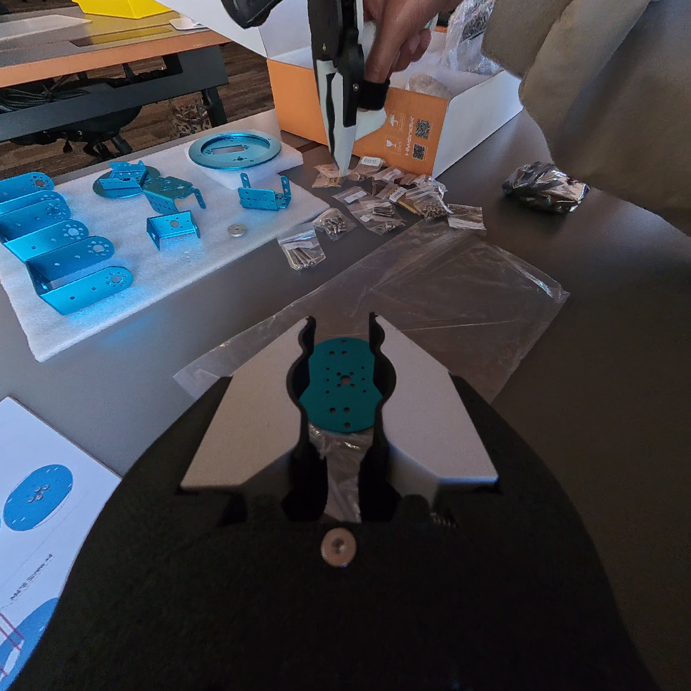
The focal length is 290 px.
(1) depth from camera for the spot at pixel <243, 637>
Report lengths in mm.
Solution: Estimated at 40 millimeters.
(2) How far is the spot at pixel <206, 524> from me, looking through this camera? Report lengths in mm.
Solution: 56 millimeters, roughly.
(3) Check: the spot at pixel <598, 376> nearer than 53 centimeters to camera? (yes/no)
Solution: Yes
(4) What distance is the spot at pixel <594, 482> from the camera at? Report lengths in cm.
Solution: 18.1 centimeters or so.
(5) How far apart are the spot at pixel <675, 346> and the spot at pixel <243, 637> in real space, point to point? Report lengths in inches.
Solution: It comes to 13.7 inches.
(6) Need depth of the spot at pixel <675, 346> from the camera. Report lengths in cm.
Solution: The spot at pixel <675, 346> sits about 23.7 centimeters away.
